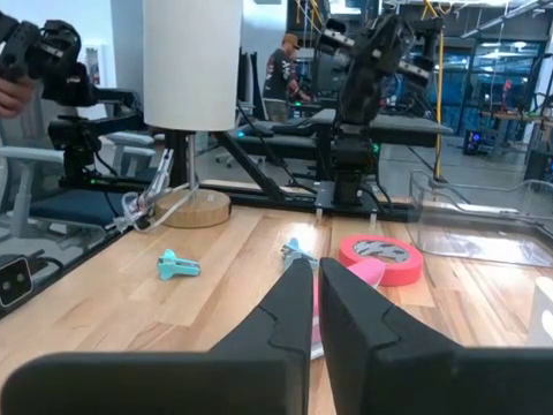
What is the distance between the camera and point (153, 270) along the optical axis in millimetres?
506

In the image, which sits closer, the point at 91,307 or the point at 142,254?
the point at 91,307

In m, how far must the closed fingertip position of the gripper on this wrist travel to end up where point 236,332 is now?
0.049

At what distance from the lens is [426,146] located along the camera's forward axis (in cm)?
121.8

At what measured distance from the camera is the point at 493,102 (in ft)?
17.045

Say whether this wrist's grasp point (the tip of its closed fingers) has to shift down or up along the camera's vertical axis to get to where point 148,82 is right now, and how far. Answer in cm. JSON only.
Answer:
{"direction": "up", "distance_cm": 22.0}

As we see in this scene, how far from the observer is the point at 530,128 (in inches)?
203.01

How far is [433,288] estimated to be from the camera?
0.496 metres

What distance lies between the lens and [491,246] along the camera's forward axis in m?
0.579

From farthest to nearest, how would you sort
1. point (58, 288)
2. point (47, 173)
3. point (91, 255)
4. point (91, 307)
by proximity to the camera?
point (47, 173) → point (91, 255) → point (58, 288) → point (91, 307)

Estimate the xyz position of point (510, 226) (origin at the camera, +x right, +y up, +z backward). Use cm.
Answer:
(35.8, -2.9, -56.2)

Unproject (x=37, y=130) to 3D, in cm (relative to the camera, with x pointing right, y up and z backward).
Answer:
(-99.7, 31.9, -156.3)

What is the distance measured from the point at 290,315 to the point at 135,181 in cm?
85.0

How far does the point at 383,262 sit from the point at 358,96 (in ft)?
1.002

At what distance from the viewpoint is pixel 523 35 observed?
490.9 centimetres

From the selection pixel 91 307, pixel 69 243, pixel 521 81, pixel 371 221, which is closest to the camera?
pixel 91 307

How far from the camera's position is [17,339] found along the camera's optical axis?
36.1 centimetres

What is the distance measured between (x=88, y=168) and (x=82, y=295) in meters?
0.497

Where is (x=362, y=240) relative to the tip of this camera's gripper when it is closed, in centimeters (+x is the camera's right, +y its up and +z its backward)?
(11.9, -3.1, -46.0)

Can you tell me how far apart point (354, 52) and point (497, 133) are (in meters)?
5.693

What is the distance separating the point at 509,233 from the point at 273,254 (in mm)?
365

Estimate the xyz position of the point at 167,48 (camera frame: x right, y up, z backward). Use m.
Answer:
(-0.165, 0.240, -0.569)

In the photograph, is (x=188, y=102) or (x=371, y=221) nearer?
(x=188, y=102)

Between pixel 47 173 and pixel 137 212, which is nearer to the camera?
pixel 137 212

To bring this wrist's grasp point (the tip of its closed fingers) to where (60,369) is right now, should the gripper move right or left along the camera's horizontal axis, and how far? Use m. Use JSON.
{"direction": "left", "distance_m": 0.032}

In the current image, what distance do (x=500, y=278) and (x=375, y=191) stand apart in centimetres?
31.8

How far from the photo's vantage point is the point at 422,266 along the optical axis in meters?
0.560
